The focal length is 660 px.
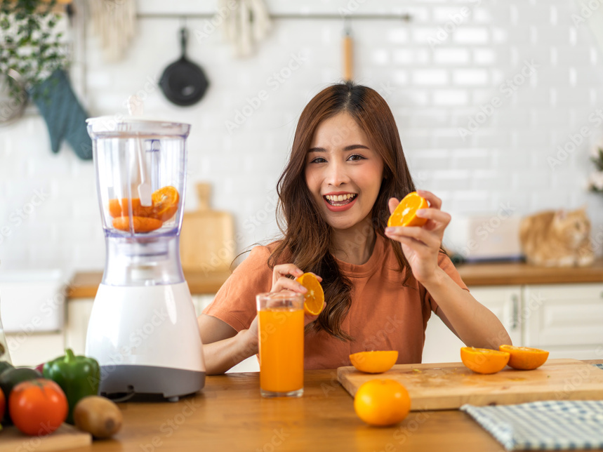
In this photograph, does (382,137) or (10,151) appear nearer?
(382,137)

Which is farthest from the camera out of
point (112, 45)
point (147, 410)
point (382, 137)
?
point (112, 45)

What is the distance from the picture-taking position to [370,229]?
1.74 metres

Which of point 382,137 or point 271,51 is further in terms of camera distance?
point 271,51

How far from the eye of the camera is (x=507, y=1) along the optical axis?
328 cm

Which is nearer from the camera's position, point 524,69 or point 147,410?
point 147,410

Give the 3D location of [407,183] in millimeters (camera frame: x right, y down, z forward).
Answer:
(275, -110, 1709)

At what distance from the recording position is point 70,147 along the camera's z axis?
3033 mm

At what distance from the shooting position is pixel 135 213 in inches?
44.6

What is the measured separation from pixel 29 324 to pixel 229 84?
4.61 feet

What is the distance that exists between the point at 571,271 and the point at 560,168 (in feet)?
2.58

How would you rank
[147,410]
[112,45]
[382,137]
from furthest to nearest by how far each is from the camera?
[112,45] → [382,137] → [147,410]

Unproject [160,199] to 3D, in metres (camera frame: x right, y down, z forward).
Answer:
(-0.25, -0.05, 1.16)

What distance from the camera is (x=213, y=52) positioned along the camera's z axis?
3110 mm

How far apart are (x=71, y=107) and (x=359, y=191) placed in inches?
72.7

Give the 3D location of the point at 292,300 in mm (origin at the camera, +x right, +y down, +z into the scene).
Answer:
(-16, 128, 1130)

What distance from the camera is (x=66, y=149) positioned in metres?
3.04

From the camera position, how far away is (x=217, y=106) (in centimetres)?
313

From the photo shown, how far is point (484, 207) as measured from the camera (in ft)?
10.9

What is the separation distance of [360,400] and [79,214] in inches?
94.6

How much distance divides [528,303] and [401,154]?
4.51ft

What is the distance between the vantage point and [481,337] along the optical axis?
4.84 feet

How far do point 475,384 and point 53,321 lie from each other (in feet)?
6.02
